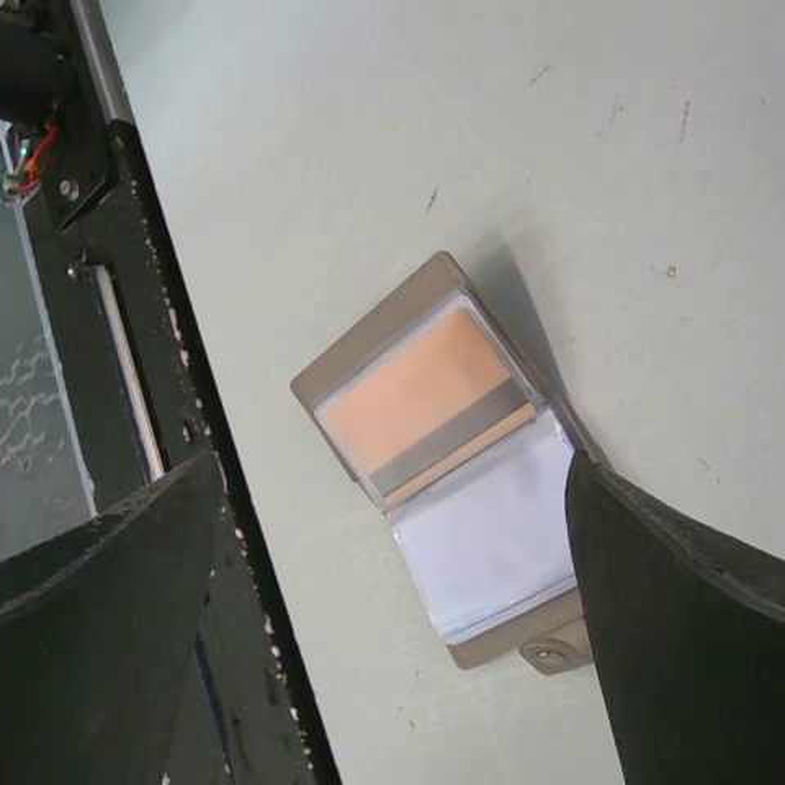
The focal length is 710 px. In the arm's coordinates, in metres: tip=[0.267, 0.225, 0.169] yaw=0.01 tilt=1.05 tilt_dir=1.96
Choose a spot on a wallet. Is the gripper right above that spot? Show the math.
Wallet: at (452, 432)
Going straight down, the gripper lands at: (610, 449)
Gap right in the picture ≈ -0.064 m
Gap up in the picture ≈ 0.007 m
Picture right, in the arm's axes = (cos(yaw), sin(yaw)) = (cos(0.01), sin(0.01)) = (1.000, 0.010)
Picture up, in the arm's axes = (-sin(yaw), cos(yaw)) = (-0.010, 1.000)
Move = gap right × picture right + gap up × picture up = -0.064 × (1.000, 0.010) + 0.007 × (-0.010, 1.000) = (-0.064, 0.006) m
New position = tip + move = (0.267, 0.225) + (-0.064, 0.006) = (0.203, 0.231) m
Distance to move = √((-0.064)² + 0.006²) = 0.064 m
Lined up (within 0.02 m)? 0.064 ≥ 0.02, so no
